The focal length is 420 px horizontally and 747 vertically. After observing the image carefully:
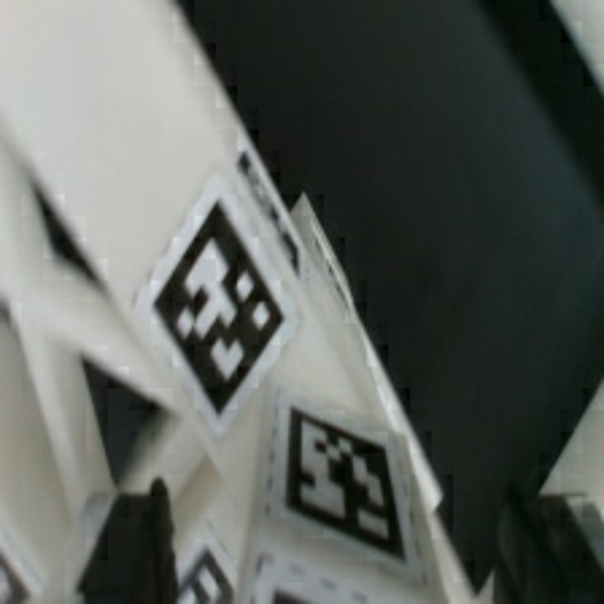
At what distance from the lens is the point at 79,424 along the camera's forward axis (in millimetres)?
107

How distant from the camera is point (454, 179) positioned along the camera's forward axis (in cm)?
18.9

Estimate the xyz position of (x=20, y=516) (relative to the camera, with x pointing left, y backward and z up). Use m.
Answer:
(0.068, -0.102, -0.029)

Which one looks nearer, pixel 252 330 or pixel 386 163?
pixel 252 330

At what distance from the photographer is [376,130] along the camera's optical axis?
0.18m

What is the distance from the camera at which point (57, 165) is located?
0.281 ft

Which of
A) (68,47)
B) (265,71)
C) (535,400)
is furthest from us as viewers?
(535,400)

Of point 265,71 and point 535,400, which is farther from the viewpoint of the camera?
point 535,400

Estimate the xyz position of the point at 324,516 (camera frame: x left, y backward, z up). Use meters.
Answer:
(-0.003, -0.066, -0.019)

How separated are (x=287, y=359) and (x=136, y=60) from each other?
0.04 m

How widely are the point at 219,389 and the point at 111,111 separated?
0.04 meters

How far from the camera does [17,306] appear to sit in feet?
0.32

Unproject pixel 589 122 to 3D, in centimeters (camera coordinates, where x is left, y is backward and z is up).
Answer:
(-12.4, -18.8, 4.3)

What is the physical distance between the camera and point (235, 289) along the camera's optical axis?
9.0cm

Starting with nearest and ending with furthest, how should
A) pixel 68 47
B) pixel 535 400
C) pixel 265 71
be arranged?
1. pixel 68 47
2. pixel 265 71
3. pixel 535 400

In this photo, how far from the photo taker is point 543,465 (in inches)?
8.48

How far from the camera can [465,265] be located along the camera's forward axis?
0.642 feet

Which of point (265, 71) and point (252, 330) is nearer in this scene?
point (252, 330)

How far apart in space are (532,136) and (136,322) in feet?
0.56

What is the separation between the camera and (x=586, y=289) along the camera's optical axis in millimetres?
201

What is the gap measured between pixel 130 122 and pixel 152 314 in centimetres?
2.2

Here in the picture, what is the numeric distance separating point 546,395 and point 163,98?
198 mm

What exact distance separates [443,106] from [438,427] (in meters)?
0.09
